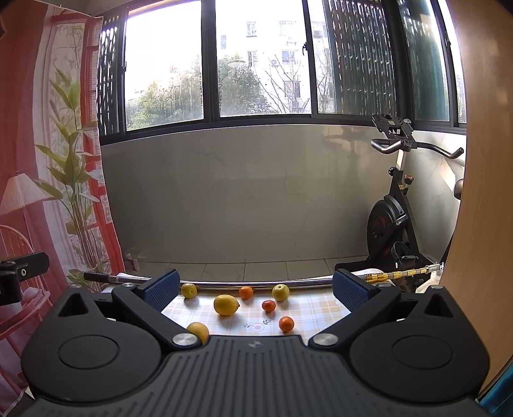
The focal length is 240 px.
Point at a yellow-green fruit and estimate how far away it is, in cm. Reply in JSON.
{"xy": [225, 304], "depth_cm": 55.9}
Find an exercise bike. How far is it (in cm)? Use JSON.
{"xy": [398, 232], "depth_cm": 112.5}
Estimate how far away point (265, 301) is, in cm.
58.5
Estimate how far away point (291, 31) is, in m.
1.384
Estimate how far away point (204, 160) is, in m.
1.547
